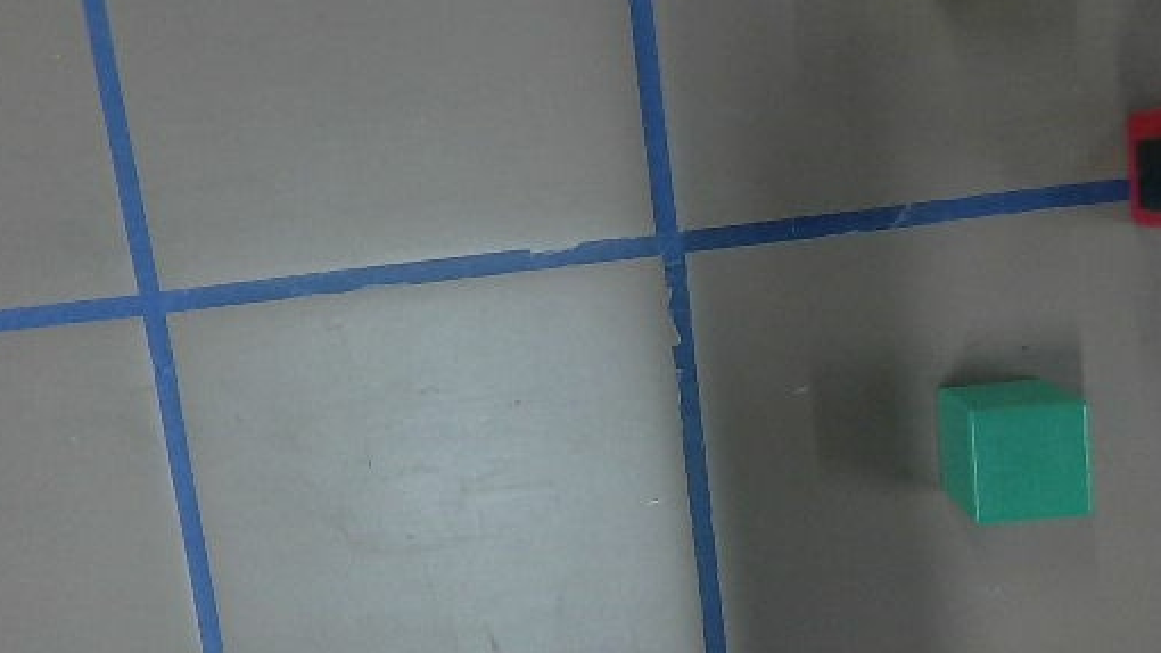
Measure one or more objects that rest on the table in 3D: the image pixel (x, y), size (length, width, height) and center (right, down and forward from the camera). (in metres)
1. green cube: [1018, 449], [0.054, 0.054, 0.049], [0.186, 0.052, 0.457] m

